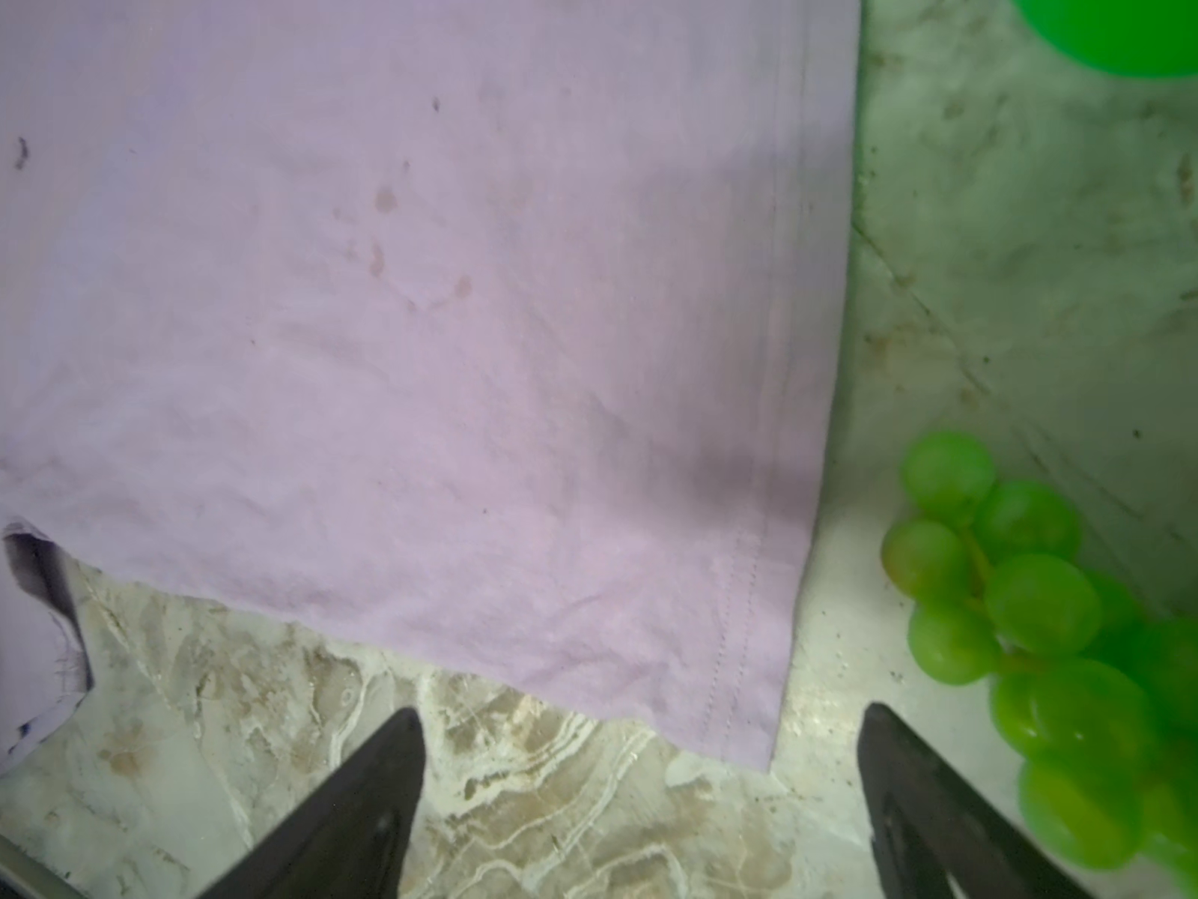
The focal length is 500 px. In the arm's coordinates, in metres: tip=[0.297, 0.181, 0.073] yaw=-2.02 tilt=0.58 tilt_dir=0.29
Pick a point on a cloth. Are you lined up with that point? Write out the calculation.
Cloth: pixel (425, 288)
Where the gripper would land: (716, 619)
Offset right in the image ~ -0.100 m
Offset up in the image ~ 0.097 m
Image right, in the arm's axes = (cos(yaw), sin(yaw)) = (cos(-2.02), sin(-2.02)) = (-0.434, -0.901)
Image up, in the arm's axes = (-sin(yaw), cos(yaw)) = (0.901, -0.434)
Move = offset right * image right + offset up * image up = -0.100 * (-0.434, -0.901) + 0.097 * (0.901, -0.434) = (0.131, 0.048) m
Target = tip + move = (0.297, 0.181) + (0.131, 0.048) = (0.428, 0.229) m
Length of the move = sqrt(0.131**2 + 0.048**2) = 0.140 m
Lined up (within 0.02 m)? 0.140 >= 0.02, so no
